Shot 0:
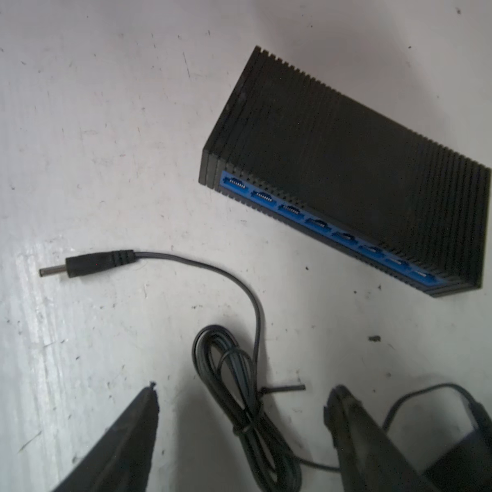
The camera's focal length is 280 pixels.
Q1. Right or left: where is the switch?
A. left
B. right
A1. B. right

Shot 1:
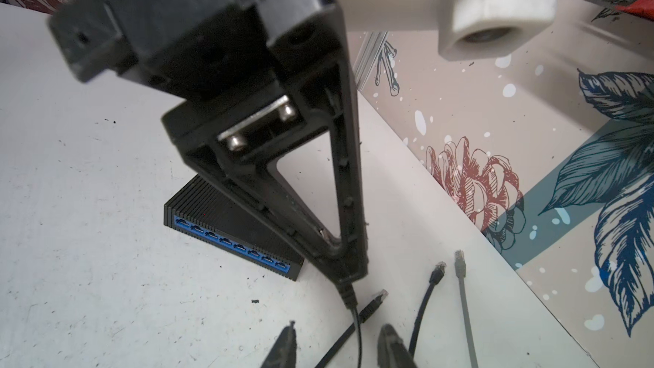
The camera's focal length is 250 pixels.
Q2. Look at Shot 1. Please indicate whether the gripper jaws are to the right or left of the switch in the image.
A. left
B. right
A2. B. right

